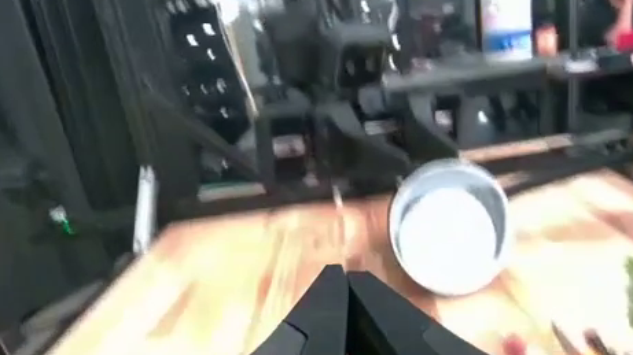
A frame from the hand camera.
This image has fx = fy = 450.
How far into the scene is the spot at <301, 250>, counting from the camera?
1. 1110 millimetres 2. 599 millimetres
2

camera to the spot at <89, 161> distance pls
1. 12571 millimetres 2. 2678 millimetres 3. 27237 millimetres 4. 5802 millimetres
2

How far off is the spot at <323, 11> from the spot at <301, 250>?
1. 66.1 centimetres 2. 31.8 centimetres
2

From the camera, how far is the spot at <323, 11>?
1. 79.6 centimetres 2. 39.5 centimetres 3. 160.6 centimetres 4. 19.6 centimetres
2

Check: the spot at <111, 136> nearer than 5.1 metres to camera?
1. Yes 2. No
1

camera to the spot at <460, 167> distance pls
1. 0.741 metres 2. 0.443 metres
2

